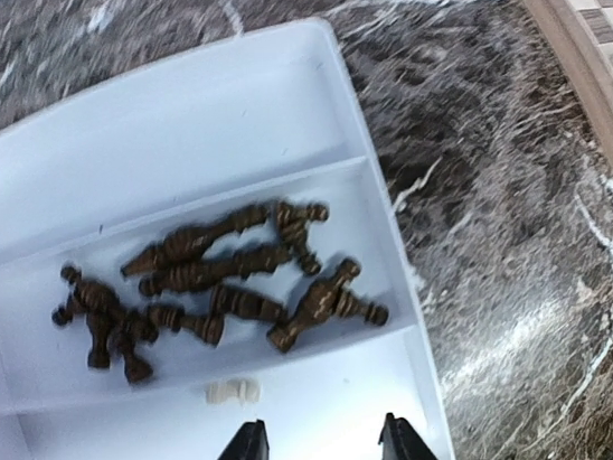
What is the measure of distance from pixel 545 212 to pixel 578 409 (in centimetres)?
13.0

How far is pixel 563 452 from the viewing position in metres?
0.180

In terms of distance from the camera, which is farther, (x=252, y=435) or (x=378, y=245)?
(x=378, y=245)

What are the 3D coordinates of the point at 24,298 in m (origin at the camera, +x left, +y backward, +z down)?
(0.182, -0.199, 0.043)

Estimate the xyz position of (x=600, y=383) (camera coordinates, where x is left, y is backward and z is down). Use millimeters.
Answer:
(-191, -185, 100)

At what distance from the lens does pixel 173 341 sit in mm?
194

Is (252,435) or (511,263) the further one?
(511,263)

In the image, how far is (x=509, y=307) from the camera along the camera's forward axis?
0.195m

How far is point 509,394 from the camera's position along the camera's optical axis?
0.187m

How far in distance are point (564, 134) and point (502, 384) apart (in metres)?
0.163

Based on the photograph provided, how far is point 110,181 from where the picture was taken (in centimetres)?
20.7

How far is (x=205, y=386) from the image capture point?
190mm

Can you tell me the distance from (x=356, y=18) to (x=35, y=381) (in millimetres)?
312

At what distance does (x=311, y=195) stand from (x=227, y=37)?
0.118 metres

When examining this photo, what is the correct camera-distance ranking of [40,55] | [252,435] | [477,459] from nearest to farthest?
[252,435] < [477,459] < [40,55]

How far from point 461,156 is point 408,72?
2.37 inches

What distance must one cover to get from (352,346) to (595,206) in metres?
0.182

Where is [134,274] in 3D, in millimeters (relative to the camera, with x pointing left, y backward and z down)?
(90, -187, 23)

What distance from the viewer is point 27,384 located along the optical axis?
190 millimetres

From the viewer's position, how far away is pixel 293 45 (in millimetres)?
204

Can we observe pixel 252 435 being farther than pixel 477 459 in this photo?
No

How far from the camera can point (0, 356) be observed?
0.631ft

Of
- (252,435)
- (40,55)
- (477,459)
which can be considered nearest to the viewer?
(252,435)
